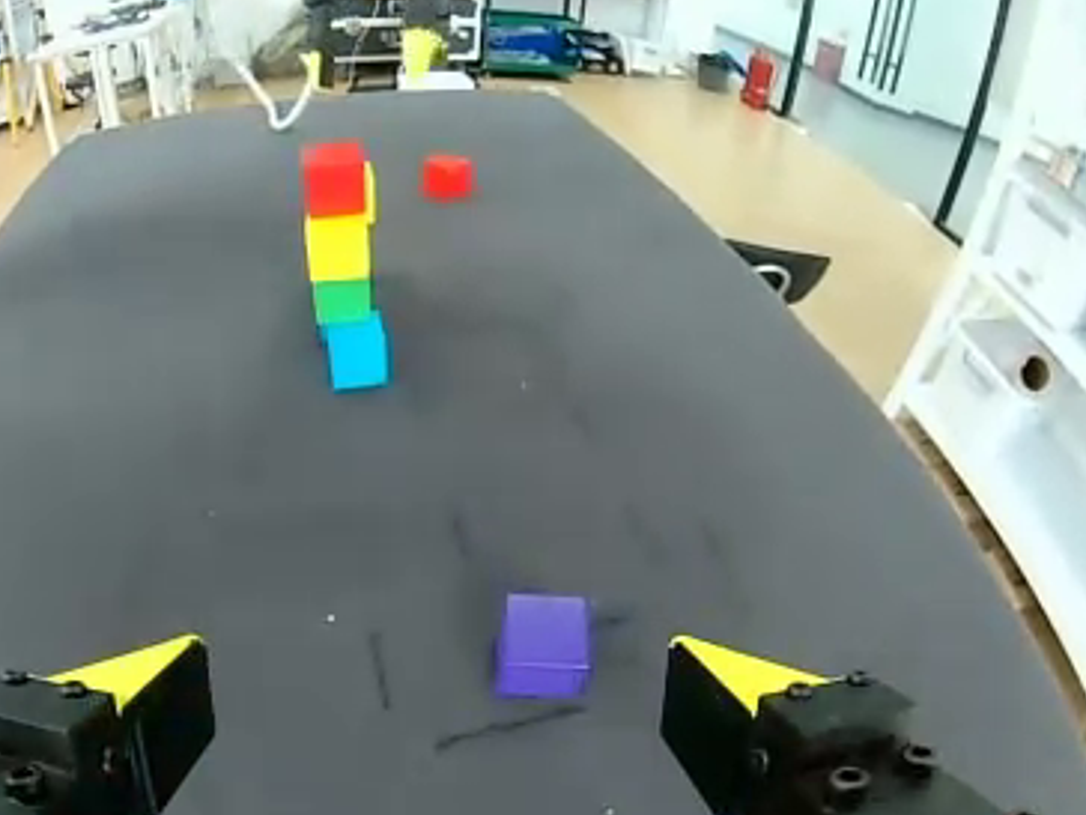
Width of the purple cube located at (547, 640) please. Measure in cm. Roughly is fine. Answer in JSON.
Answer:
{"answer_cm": 3}
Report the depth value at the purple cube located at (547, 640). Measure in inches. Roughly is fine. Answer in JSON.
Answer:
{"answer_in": 8}
